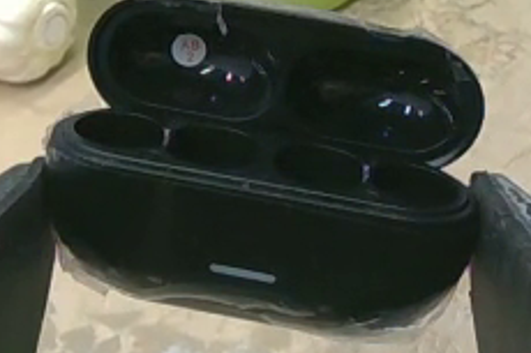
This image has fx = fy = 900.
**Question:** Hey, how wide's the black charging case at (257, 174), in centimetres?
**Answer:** 6.3

